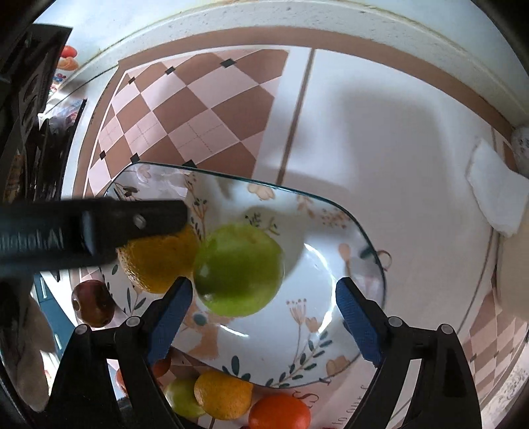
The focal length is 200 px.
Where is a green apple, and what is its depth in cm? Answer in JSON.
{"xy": [239, 265], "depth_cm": 10.4}
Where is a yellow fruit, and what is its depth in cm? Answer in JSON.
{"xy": [224, 396], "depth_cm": 13.0}
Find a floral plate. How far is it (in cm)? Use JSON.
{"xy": [296, 341], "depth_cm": 14.5}
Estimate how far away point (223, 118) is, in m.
0.162
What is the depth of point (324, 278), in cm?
13.8
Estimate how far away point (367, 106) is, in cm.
13.0
